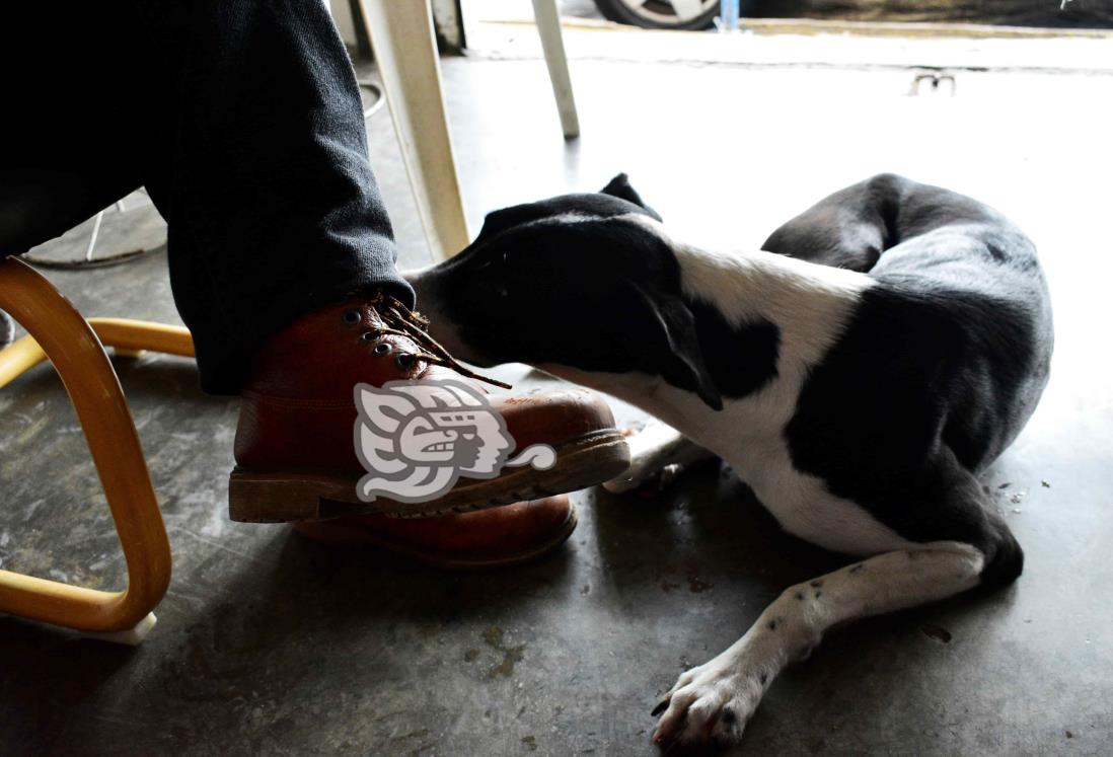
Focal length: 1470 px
Prompt: How long is the boot sole @ (458, 499) at its longest point? I need it in mm. A rough figure will do.
Response: Based on the photo, the length of the boot sole @ (458, 499) is estimated at 288 mm.

Prompt: Please report the distance between the lens and the boot sole @ (458, 499). I need it in mm. A rough figure will do.
Response: Judging by eye, the boot sole @ (458, 499) is 1047 mm from the camera.

Prompt: How long is the brown leather boot @ (328, 434) in actual size? I need it in mm. A rough figure will do.
Response: Measured along its longest side, the brown leather boot @ (328, 434) is about 272 mm.

Prompt: What's the as-the-crow-flies distance from the boot sole @ (458, 499) to the black and white dog @ (790, 384)? I need it in mm. A rough figure will do.
Response: The distance from the boot sole @ (458, 499) to the black and white dog @ (790, 384) is 257 mm.

